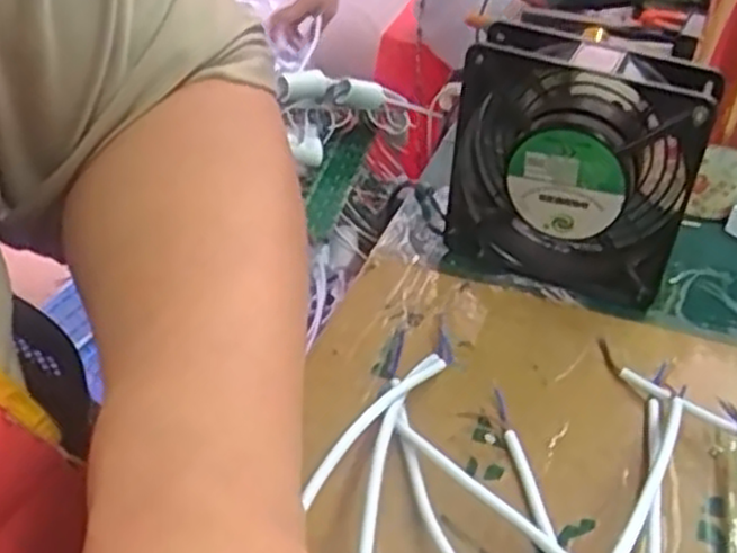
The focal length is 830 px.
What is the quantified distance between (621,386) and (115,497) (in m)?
0.246

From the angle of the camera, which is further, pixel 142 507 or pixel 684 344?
pixel 684 344

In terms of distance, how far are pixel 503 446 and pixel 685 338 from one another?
0.131 m

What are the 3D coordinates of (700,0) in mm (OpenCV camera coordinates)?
(315, -260, 775)

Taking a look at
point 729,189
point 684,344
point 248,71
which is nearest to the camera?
point 248,71

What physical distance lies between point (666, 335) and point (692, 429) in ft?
0.237

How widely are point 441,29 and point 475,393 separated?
3.469ft

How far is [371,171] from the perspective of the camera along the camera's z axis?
88.3 cm

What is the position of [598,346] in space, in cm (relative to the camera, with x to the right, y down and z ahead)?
(11.5, 3.5, 40.2)

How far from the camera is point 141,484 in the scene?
221mm

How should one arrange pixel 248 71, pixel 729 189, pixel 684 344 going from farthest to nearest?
1. pixel 729 189
2. pixel 684 344
3. pixel 248 71

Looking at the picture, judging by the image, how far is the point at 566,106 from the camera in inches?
16.32

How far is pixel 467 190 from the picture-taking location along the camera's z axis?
17.93 inches

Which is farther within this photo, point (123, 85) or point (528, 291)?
point (528, 291)

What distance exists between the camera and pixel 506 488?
331mm

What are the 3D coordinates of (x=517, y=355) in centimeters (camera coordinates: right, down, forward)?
(7.3, 3.9, 39.6)

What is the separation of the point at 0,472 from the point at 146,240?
94mm

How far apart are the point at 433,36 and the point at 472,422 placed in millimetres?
1083

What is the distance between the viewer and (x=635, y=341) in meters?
0.410

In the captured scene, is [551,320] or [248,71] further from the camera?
[551,320]

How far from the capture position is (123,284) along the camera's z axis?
0.301 meters

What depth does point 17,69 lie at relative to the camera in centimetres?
28.5

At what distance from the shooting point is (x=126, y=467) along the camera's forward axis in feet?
0.737
